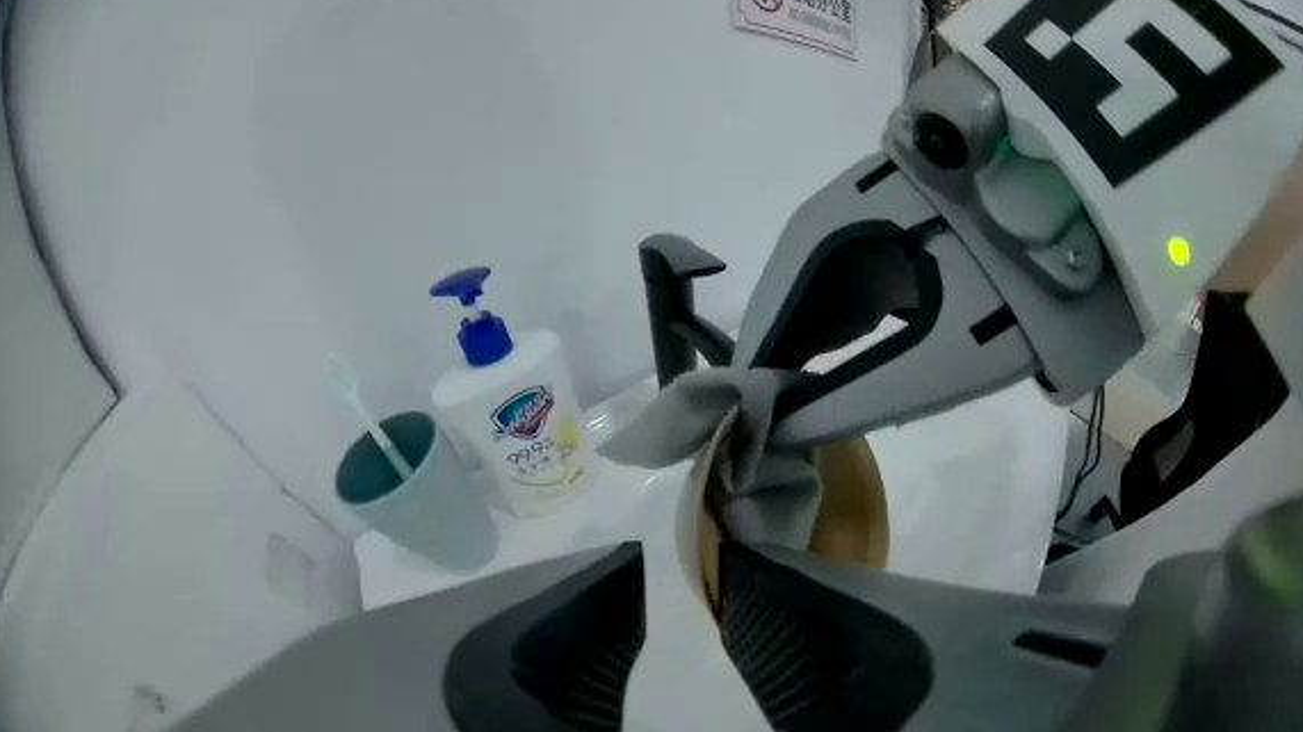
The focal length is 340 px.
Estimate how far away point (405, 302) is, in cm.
24.0
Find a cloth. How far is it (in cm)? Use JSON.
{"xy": [763, 493], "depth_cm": 13.2}
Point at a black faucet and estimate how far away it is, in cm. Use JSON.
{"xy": [672, 261], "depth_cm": 20.9}
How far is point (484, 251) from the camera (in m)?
0.264
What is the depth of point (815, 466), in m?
0.137
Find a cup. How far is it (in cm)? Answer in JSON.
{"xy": [434, 514], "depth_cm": 18.4}
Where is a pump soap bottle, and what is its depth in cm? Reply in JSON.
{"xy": [514, 404], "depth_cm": 20.7}
